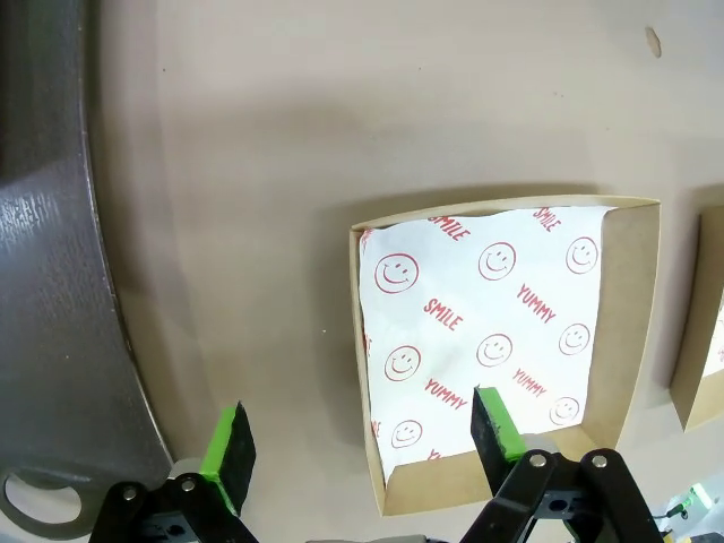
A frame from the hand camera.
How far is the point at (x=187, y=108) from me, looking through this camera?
0.143 m
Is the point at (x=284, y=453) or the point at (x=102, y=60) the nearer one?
the point at (x=102, y=60)
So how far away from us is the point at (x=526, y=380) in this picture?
0.192 m
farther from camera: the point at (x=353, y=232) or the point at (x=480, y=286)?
the point at (x=480, y=286)
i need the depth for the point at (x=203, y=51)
0.137 m
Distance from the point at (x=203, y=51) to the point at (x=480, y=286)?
0.153 m
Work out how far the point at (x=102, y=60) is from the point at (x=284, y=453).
0.206 m
